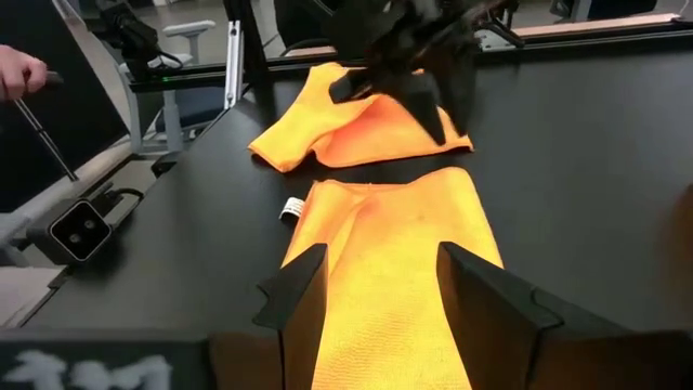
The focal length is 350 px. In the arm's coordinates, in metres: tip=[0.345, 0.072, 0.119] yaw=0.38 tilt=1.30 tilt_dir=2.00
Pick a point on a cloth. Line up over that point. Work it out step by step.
Cloth: pixel (381, 223)
Going straight down, the gripper lands: below the image
Gap right in the image: about 0.000 m
Gap up in the image: about 0.150 m
Image right, in the arm's axes = (cos(yaw), sin(yaw)) = (cos(0.38), sin(0.38)) = (0.929, 0.371)
Image up, in the arm's axes = (-sin(yaw), cos(yaw)) = (-0.371, 0.929)
Move = gap right * image right + gap up * image up = 0.000 * (0.929, 0.371) + 0.150 * (-0.371, 0.929) = (-0.056, 0.139) m
Target = tip + move = (0.345, 0.072) + (-0.056, 0.139) = (0.289, 0.211) m
Distance to move = sqrt((-0.056)^2 + 0.139^2) = 0.150 m
Already lined up (within 0.02 m)? 0.150 >= 0.02, so no
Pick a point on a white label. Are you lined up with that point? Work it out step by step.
White label: pixel (295, 204)
Going straight down, the gripper lands: below the image
Gap right in the image: about -0.080 m
Gap up in the image: about 0.184 m
Image right, in the arm's axes = (cos(yaw), sin(yaw)) = (cos(0.38), sin(0.38)) = (0.929, 0.371)
Image up, in the arm's axes = (-sin(yaw), cos(yaw)) = (-0.371, 0.929)
Move = gap right * image right + gap up * image up = -0.080 * (0.929, 0.371) + 0.184 * (-0.371, 0.929) = (-0.143, 0.141) m
Target = tip + move = (0.345, 0.072) + (-0.143, 0.141) = (0.202, 0.213) m
Distance to move = sqrt((-0.143)^2 + 0.141^2) = 0.201 m
Lined up (within 0.02 m)? 0.201 >= 0.02, so no
